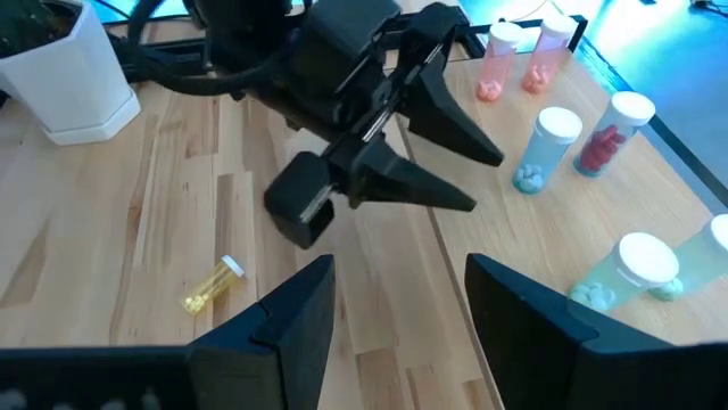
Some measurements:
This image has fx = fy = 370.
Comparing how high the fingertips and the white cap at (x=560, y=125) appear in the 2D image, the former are lower.
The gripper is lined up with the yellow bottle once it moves 0.16 metres to the left and 0.14 metres down.
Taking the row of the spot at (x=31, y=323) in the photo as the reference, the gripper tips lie above it.
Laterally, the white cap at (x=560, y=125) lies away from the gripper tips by 0.11 metres to the right.
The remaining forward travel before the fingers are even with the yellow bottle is 0.23 metres.
